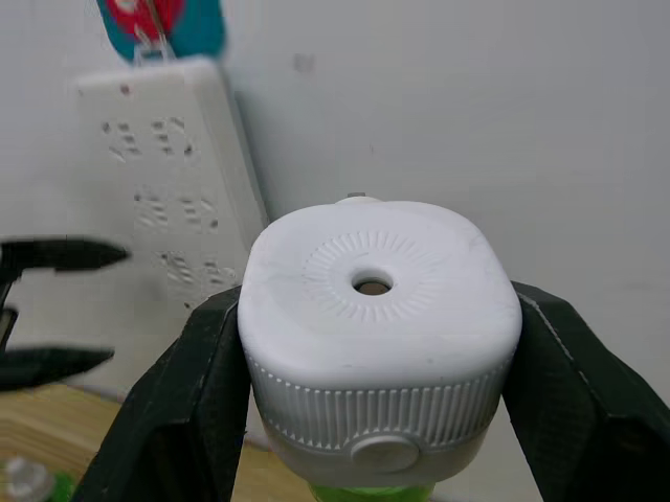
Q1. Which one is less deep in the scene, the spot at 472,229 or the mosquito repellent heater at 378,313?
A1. Measured from the camera, the closer of the spot at 472,229 and the mosquito repellent heater at 378,313 is the mosquito repellent heater at 378,313.

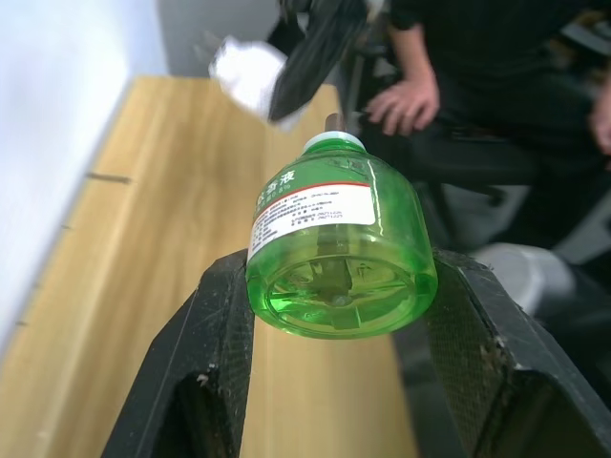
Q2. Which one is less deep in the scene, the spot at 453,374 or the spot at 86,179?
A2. Measured from the camera, the closer of the spot at 453,374 and the spot at 86,179 is the spot at 453,374.

